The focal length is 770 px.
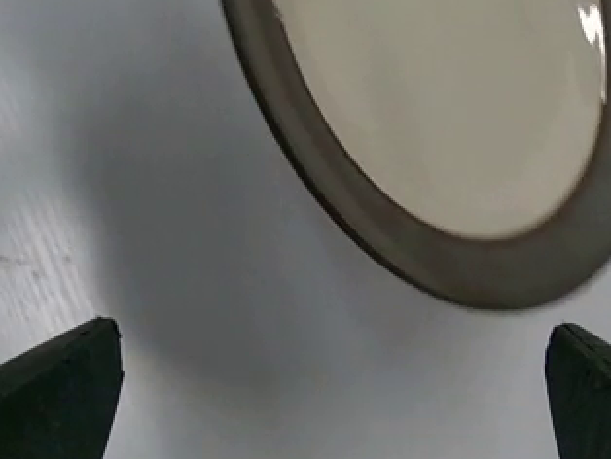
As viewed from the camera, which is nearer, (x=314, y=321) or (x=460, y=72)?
(x=460, y=72)

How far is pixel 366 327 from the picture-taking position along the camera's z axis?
41.2 cm

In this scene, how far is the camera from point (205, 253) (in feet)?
1.289

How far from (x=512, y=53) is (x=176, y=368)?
21.2cm

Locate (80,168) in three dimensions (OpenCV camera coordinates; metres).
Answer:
(-0.110, -0.030, 0.384)

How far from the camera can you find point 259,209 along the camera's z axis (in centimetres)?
41.0

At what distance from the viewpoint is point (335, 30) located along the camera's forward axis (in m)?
0.244

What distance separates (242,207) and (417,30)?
0.545 feet

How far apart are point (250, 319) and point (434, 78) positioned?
17.3 cm

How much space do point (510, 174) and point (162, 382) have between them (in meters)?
0.192

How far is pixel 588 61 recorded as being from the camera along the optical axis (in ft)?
1.036

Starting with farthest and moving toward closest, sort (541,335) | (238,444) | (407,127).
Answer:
(541,335), (238,444), (407,127)

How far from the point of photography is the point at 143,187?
1.285 feet

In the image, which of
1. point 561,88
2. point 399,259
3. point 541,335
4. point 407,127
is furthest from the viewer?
point 541,335

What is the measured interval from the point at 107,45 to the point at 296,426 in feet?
0.720

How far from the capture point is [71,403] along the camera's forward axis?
0.126 m

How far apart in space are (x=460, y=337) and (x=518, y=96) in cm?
17.8

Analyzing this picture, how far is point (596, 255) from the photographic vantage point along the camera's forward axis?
0.281 meters

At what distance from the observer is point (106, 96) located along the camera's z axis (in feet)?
1.307

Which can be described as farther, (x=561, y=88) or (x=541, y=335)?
(x=541, y=335)

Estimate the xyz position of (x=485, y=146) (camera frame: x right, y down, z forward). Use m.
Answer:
(0.066, -0.030, 0.278)

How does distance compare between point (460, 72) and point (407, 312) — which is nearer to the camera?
point (460, 72)

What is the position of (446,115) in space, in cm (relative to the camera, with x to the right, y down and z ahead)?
(5.0, -4.0, 27.0)
